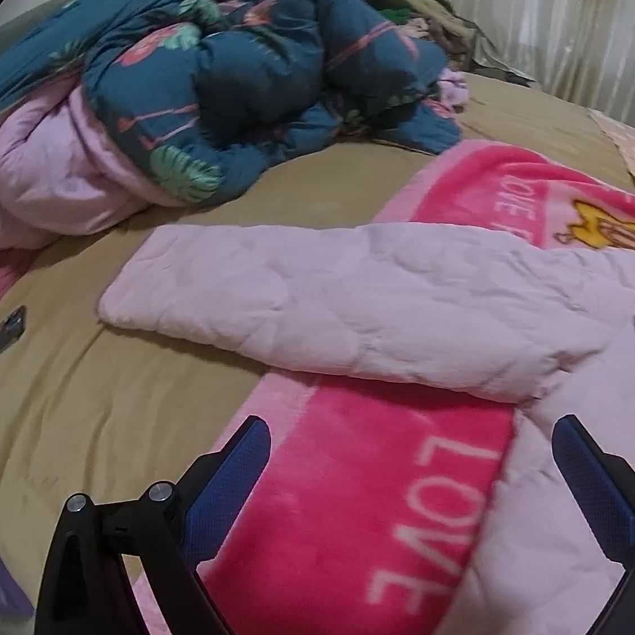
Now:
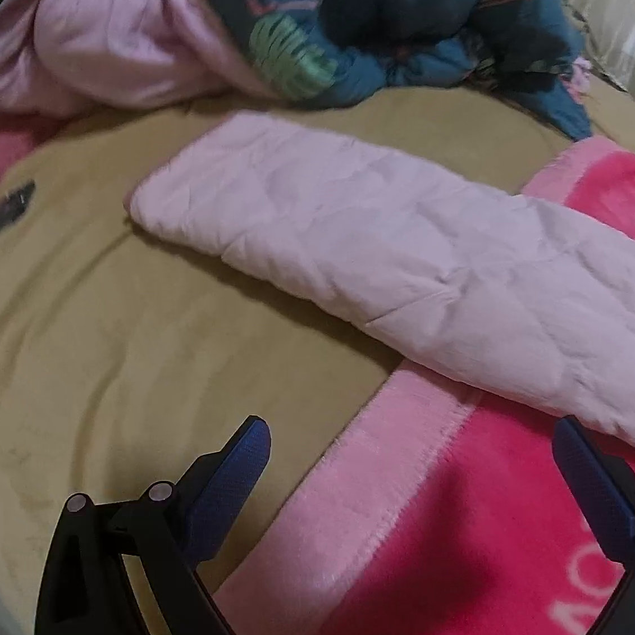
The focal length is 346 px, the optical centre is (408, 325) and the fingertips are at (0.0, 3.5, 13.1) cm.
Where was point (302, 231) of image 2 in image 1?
[196, 301]
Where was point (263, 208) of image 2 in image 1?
[174, 293]
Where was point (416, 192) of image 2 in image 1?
[269, 253]
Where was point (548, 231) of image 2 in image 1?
[373, 247]
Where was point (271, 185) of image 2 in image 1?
[179, 277]
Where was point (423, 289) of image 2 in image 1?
[261, 318]
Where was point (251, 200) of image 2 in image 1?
[168, 290]
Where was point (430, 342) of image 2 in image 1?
[271, 349]
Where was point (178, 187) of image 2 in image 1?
[126, 292]
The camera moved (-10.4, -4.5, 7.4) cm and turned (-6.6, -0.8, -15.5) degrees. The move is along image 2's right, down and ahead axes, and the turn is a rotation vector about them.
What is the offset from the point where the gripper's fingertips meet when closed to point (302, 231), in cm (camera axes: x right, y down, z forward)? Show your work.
In image 1: (196, 301)
Lens distortion: too large to triangulate
Estimated depth ≈ 17.3 cm
Right of the camera ≈ -5.6 cm
Down from the camera ≈ -5.0 cm
From the fingertips = (right, down, depth) - fingertips = (-5.6, -5.0, 17.3) - (0.0, 3.5, 13.1) = (-5.6, -8.5, 4.2) cm
Would the fingertips close on that exact spot? no
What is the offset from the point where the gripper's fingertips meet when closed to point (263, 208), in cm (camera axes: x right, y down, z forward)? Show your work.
In image 1: (174, 293)
Lens distortion: too large to triangulate
Estimated depth ≈ 18.0 cm
Right of the camera ≈ -8.5 cm
Down from the camera ≈ -6.8 cm
From the fingertips = (right, down, depth) - fingertips = (-8.5, -6.8, 18.0) - (0.0, 3.5, 13.1) = (-8.5, -10.3, 4.9) cm
Would the fingertips close on that exact spot? no
